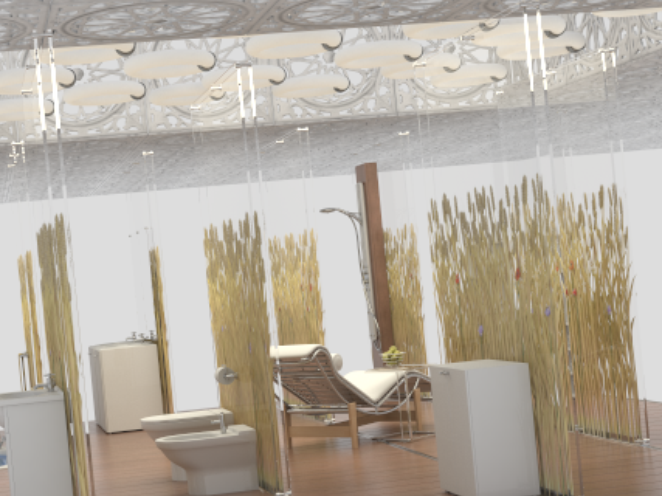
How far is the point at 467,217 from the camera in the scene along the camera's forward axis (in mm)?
8241

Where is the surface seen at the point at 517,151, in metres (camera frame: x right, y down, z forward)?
(0.97, -0.51, 7.44)

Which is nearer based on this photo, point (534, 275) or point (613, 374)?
point (534, 275)

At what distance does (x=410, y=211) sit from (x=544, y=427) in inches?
248

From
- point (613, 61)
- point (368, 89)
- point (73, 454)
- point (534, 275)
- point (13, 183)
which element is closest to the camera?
point (73, 454)

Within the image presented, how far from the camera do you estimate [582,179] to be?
9637 millimetres

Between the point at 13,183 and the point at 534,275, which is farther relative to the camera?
the point at 13,183

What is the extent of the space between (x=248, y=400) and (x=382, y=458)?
1.33 m

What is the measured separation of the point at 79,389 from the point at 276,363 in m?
1.73

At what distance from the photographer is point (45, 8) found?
22.9 ft

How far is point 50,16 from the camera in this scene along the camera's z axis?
7171 mm

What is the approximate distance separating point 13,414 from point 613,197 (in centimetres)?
435

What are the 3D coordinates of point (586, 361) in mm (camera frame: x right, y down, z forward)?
(1769, 799, 9793)

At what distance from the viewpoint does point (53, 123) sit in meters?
6.76

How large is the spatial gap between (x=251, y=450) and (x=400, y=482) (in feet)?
3.09

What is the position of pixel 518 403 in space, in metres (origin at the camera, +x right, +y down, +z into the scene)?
(1.00, 0.84, 7.48)

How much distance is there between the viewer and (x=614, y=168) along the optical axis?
9.32m

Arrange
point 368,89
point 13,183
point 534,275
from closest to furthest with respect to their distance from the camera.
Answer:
point 534,275 < point 13,183 < point 368,89

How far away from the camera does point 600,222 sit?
942cm

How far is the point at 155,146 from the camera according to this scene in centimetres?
1420

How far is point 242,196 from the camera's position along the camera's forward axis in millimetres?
8321

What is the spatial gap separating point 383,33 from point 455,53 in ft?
18.3

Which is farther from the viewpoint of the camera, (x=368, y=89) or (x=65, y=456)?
(x=368, y=89)
